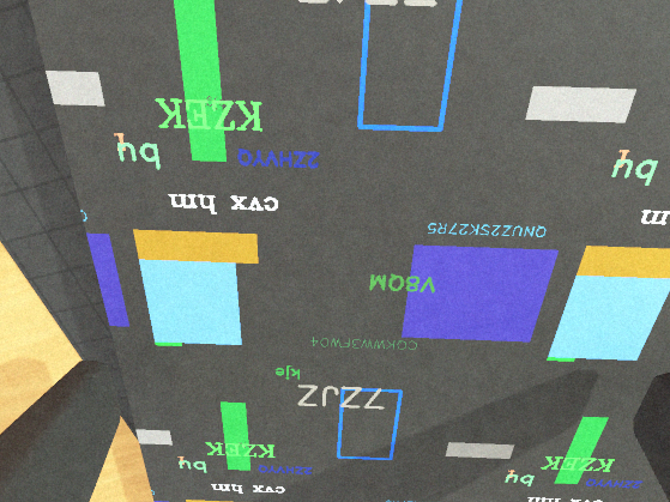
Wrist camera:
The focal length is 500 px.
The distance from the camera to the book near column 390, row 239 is 0.091 m.
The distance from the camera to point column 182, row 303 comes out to 0.099 m.
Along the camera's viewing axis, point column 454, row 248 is 0.092 m out.
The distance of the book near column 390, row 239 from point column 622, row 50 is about 0.045 m.
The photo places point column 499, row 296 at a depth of 0.098 m.
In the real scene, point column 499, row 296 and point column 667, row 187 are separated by 0.033 m, point to point.
